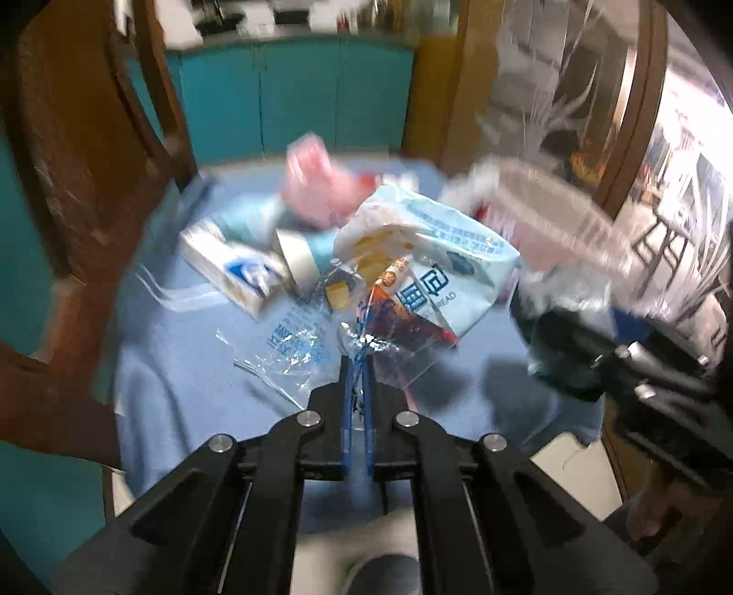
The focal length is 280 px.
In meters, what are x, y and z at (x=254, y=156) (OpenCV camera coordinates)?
(-0.575, -0.791, 1.405)

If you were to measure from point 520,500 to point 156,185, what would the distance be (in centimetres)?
33.7

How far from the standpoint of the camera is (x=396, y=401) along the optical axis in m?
0.09

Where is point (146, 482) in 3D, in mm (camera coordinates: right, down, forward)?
(-132, 119, 111)

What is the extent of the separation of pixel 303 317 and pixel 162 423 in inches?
4.72

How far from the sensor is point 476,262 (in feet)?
0.37

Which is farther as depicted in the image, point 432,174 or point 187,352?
point 432,174

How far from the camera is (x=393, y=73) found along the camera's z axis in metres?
1.20

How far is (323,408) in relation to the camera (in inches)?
3.35

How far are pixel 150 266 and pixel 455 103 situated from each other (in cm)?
133.4

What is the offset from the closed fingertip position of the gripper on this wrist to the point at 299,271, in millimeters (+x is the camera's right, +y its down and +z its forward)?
(-41, -53, 78)

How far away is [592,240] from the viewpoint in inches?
14.79

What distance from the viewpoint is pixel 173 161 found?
10.25 inches

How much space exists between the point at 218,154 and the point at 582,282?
5.570ft

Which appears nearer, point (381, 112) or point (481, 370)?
point (481, 370)

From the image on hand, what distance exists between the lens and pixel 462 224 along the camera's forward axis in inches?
4.77

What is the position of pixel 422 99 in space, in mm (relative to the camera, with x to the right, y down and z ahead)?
(370, -1071, 1239)

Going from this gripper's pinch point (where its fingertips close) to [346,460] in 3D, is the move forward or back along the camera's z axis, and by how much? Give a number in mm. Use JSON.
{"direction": "back", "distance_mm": 66}

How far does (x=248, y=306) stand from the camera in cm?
22.1

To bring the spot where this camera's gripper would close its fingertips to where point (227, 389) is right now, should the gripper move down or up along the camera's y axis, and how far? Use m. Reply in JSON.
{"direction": "down", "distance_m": 0.032}

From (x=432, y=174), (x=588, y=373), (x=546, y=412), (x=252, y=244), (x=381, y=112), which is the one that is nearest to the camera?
(x=588, y=373)

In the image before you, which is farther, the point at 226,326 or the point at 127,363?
the point at 226,326

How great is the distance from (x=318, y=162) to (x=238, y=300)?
133 mm

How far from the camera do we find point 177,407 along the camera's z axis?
158 mm

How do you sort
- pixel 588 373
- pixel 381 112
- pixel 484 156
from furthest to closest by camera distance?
1. pixel 381 112
2. pixel 484 156
3. pixel 588 373

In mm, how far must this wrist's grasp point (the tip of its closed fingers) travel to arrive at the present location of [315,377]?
23

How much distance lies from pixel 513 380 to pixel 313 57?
1.58 metres
